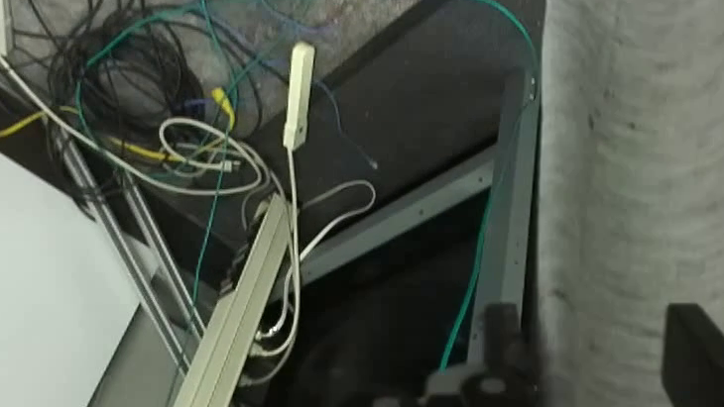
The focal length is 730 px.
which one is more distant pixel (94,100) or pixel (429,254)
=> pixel (94,100)
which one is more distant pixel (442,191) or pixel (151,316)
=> pixel (151,316)
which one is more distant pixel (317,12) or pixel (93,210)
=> pixel (93,210)
